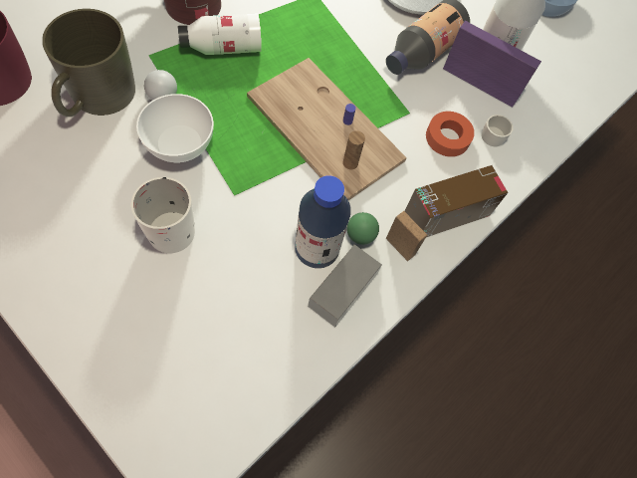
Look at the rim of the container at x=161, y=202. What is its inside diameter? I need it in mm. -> 60
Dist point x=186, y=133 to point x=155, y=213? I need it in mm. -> 124
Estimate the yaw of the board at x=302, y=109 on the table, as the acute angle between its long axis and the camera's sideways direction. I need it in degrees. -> 51
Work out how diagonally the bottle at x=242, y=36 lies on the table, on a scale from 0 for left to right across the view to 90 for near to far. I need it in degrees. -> 9
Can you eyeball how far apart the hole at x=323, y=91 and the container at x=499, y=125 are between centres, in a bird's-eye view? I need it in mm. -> 246
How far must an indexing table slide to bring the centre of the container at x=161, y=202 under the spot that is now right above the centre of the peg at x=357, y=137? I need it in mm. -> 245
